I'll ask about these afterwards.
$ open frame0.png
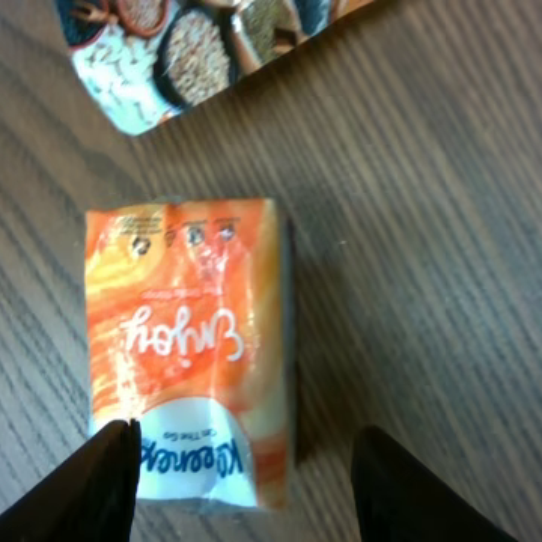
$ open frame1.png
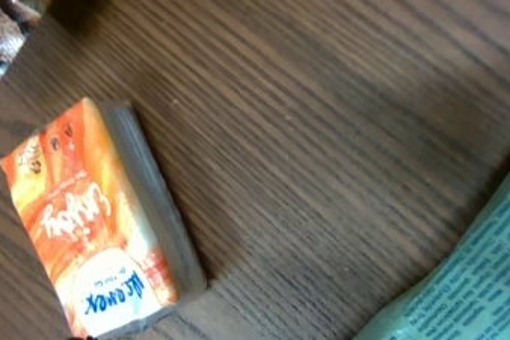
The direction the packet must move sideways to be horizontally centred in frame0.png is right.
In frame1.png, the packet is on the left.
